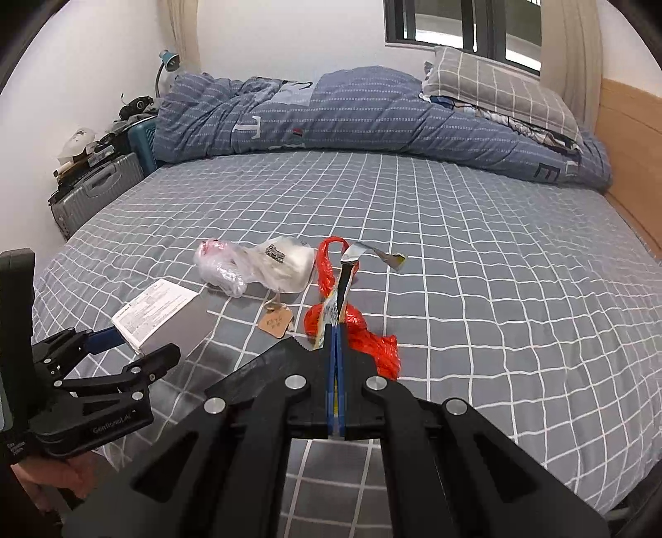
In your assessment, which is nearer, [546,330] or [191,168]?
[546,330]

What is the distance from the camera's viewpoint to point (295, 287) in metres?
0.304

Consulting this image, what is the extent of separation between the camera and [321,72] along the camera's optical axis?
0.902m

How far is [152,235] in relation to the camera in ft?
1.466

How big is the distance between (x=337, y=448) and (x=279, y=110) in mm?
910

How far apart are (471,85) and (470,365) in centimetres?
89.1

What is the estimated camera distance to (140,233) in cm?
46.0

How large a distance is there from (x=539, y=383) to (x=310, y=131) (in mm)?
861

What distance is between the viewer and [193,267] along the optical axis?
357 mm

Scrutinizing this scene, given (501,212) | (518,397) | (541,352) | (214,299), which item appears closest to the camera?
(518,397)

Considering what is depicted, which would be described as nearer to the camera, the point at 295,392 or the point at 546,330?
the point at 295,392

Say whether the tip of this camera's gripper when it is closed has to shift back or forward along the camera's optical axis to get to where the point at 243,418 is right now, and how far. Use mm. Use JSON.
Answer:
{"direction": "back", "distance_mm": 64}

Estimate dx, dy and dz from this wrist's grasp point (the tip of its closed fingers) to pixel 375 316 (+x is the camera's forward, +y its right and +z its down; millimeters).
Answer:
(155, 42, 16)

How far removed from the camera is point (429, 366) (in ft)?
0.766

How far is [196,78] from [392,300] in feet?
3.596

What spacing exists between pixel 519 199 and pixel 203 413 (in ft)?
2.504

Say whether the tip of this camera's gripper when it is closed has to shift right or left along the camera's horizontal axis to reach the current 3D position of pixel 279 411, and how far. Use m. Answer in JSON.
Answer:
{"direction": "left", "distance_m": 0.017}

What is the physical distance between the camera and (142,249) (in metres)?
0.404

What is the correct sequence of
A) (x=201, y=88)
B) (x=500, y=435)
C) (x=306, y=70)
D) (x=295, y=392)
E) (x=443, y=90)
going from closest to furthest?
(x=500, y=435)
(x=295, y=392)
(x=443, y=90)
(x=201, y=88)
(x=306, y=70)

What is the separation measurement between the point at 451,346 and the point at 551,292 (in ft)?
0.695

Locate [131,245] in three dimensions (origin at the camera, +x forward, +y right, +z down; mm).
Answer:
(424, -450, -54)

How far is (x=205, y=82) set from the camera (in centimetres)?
72.8

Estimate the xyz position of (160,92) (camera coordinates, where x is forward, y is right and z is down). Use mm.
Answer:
(925, -1013, -1021)

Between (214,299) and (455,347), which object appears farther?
(214,299)

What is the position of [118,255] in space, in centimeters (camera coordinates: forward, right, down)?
(39.7, -46.8, -3.1)

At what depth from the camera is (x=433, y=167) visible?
27.34 inches

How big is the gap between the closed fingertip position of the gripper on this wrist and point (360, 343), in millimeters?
100
